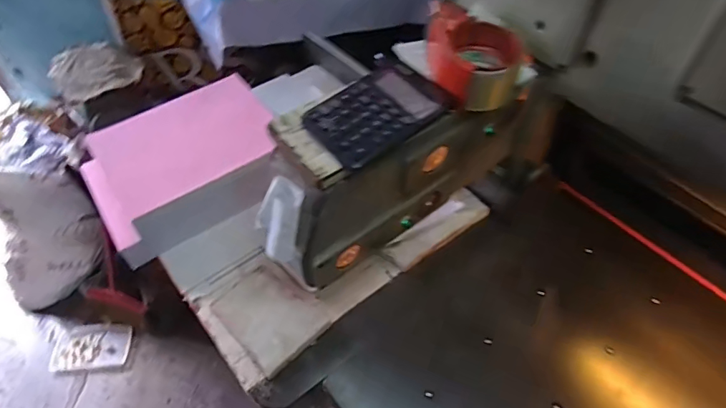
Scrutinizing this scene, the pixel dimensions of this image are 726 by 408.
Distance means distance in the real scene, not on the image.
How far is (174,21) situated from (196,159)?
60.6cm

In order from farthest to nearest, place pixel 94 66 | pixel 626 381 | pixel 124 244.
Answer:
pixel 94 66, pixel 124 244, pixel 626 381

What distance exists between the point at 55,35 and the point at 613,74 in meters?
1.662

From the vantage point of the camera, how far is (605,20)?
0.518m

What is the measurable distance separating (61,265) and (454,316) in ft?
4.879

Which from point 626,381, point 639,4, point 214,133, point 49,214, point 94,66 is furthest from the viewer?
point 49,214

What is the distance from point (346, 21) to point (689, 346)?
2.951 ft

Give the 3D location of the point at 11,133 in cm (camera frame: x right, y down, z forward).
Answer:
(-105.2, -21.1, 137.8)

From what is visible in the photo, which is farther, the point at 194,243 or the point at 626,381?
the point at 194,243

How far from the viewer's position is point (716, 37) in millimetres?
376

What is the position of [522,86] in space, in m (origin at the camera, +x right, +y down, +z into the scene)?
(0.195, -0.144, 0.567)

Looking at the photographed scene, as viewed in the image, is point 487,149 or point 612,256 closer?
point 487,149

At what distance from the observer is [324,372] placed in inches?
25.01

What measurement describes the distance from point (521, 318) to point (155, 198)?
0.589m

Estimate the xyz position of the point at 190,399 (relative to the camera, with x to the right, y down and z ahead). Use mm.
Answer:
(-563, 640, 1509)

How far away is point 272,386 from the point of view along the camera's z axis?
623mm

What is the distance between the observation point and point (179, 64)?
4.288 ft

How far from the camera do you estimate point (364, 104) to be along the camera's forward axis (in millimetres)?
508

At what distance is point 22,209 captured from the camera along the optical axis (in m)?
1.359

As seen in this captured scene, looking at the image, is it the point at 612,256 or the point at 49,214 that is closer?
the point at 612,256

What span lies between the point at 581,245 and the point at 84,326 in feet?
5.434

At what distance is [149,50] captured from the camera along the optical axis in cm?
125.2

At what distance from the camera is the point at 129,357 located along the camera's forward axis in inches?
62.69
